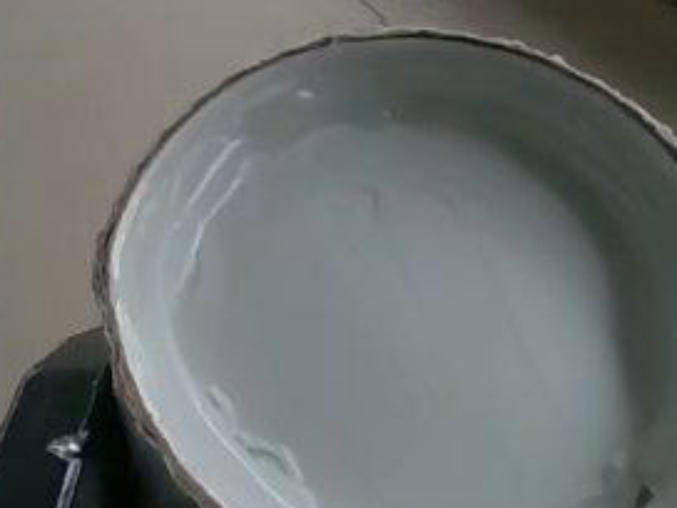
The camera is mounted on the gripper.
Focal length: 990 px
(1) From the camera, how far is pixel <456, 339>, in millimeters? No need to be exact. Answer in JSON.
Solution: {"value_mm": 77}
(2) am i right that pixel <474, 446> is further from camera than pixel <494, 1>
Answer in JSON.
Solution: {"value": false}
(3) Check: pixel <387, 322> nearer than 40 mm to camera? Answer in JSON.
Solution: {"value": false}
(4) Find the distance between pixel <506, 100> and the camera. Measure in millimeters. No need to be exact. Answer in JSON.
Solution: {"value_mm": 85}
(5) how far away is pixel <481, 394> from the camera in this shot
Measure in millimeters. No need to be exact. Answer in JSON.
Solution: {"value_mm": 75}
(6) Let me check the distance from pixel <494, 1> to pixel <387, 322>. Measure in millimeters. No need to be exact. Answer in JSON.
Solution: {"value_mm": 304}
